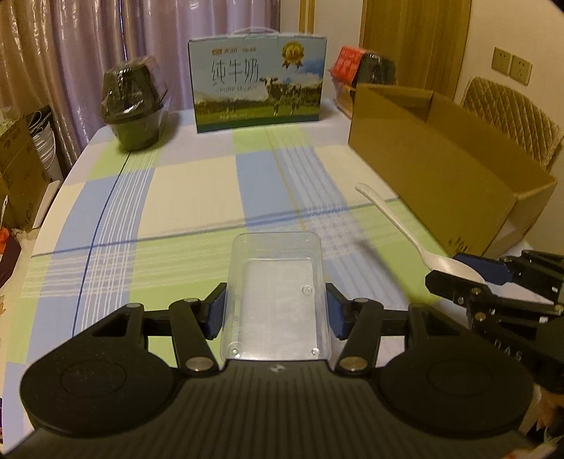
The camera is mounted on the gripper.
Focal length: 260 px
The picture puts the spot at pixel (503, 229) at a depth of 20.2 cm.
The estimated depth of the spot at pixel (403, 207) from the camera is 35.1 cm.
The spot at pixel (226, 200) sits 34.9 cm from the camera.
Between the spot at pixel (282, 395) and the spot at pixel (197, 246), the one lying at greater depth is the spot at pixel (197, 246).
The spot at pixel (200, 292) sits 24.8 cm from the camera.
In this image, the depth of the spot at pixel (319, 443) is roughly 3.7 cm.
